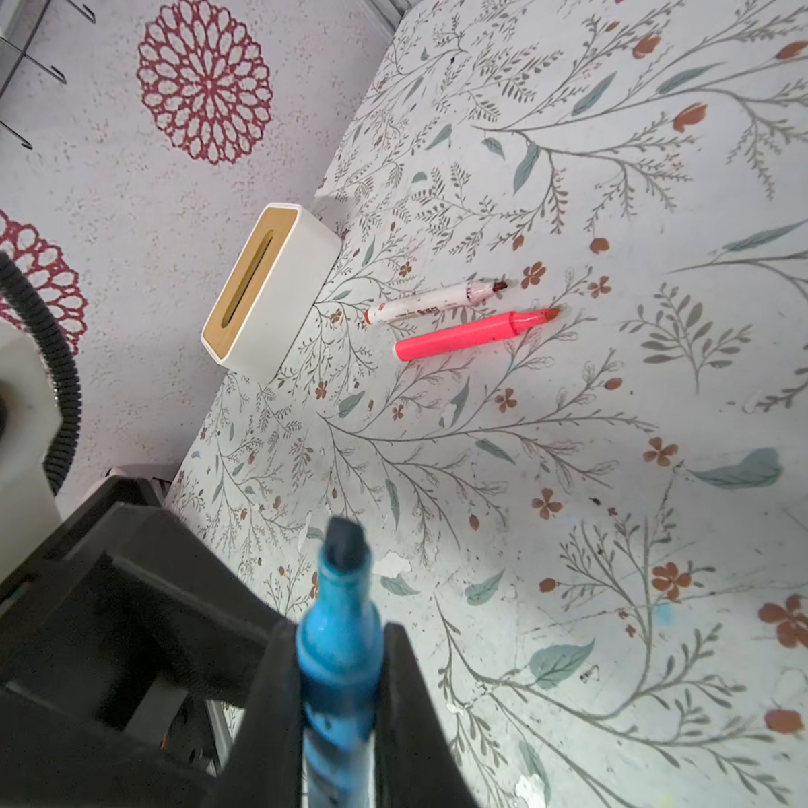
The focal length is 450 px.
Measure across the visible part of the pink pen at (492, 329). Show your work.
True size ≈ 11.5 cm
Opposite edges: (394, 352), (559, 314)
Apparent size = √((559 − 394)² + (352 − 314)²) = 169 px
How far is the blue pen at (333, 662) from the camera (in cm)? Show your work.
True size ≈ 1.3 cm
Opposite edges: (298, 662), (382, 662)
Apparent size = 382 − 298 = 84 px
Distance = focal length × true size ÷ apparent size = 450 × 1.3 ÷ 84 = 7.0 cm
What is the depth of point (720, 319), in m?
0.20
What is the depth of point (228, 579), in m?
0.13
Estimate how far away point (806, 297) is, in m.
0.18
